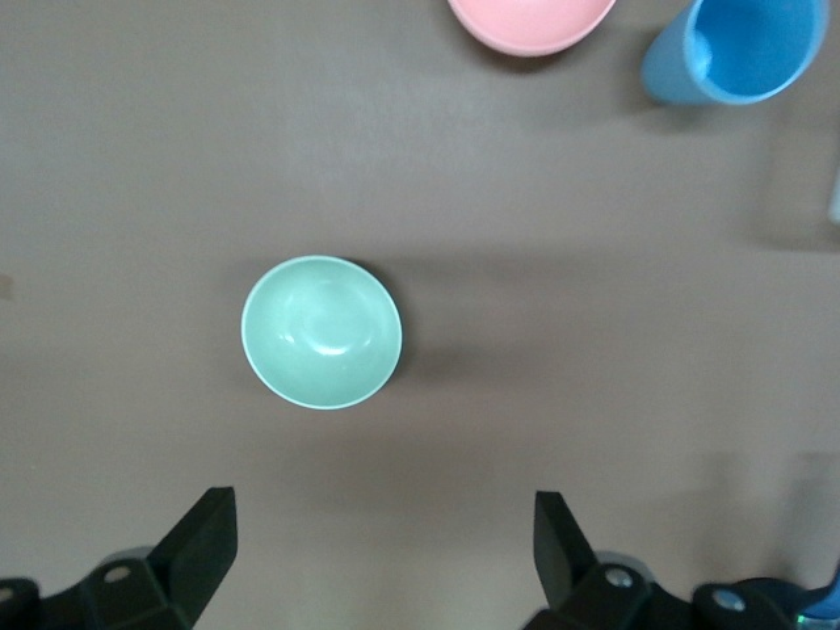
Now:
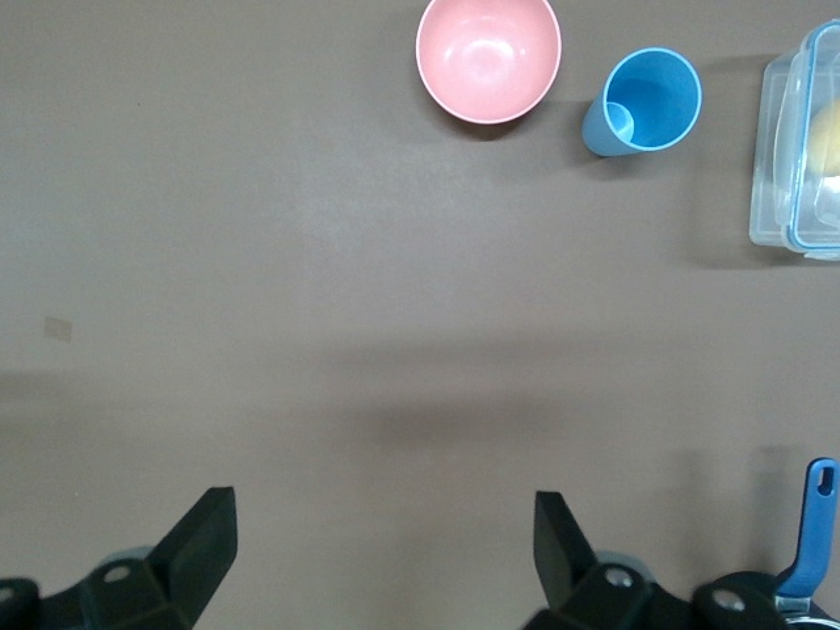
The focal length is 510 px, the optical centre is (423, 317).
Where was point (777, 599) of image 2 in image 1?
[801, 618]
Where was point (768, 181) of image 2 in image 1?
out of view
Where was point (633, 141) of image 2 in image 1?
[709, 85]
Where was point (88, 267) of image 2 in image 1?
[27, 211]
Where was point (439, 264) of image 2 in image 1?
[451, 228]
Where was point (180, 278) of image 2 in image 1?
[139, 231]
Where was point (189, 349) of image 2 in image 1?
[153, 315]
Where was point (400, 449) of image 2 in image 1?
[396, 436]
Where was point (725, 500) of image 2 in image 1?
[752, 506]
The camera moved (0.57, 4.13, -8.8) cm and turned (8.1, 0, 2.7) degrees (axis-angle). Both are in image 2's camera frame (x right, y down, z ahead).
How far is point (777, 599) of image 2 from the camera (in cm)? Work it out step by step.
In image 1: (801, 618)
Lens distortion: small
Without the rotation = (801, 618) rotated by (-8.1, 0, -2.7) degrees = (856, 704)
Parallax in y = 704 - 599 = 105 px
Pixels from centre = 704 - 317 = 387 px
Depth = (focal length × move down - pixels from centre × move ahead) / parallax = (510 × 4.13 - 387 × (-8.8)) / 105 = (2106.3 - (-3405.6)) / 105 = 5511.9 / 105 = 52.5 cm
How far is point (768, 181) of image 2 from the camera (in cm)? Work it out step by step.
In image 1: out of view, so can't triangulate
Estimated depth ≈ 51.4 cm
